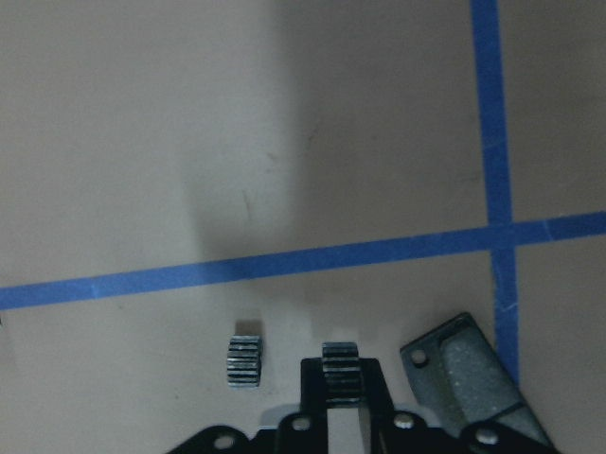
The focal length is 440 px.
| point (196, 194) depth from viewpoint | 178 mm |
| point (212, 231) depth from viewpoint | 181 mm |
| point (142, 345) depth from viewpoint | 193 mm |
